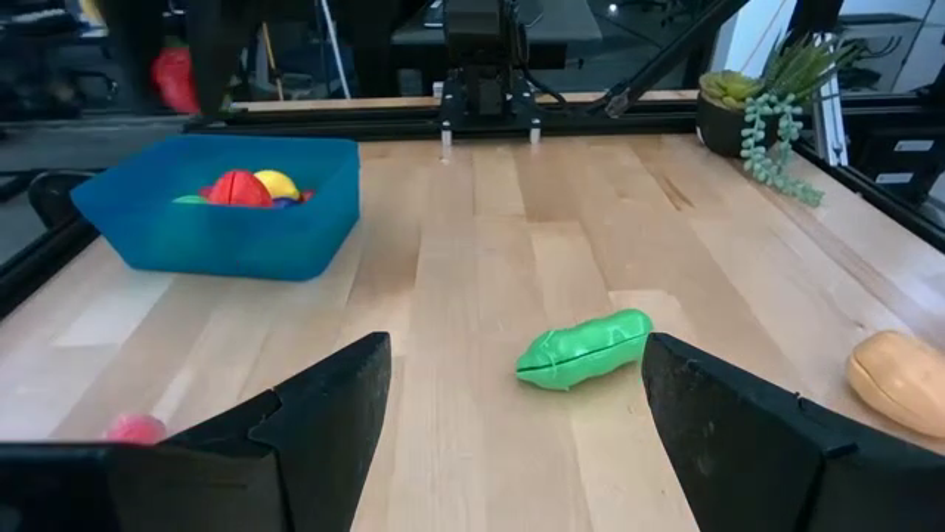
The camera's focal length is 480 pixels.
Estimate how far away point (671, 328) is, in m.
0.312
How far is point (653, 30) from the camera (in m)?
3.187
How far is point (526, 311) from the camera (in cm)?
32.9
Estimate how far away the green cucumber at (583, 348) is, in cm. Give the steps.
Real size ≈ 2.9 cm
Endpoints: (577, 325), (592, 376)
Size in the image = sqrt((592 - 577)^2 + (376 - 325)^2) = 53 px
Distance = focal length * real size / size in the image = 480 * 2.9 / 53 = 26.3 cm
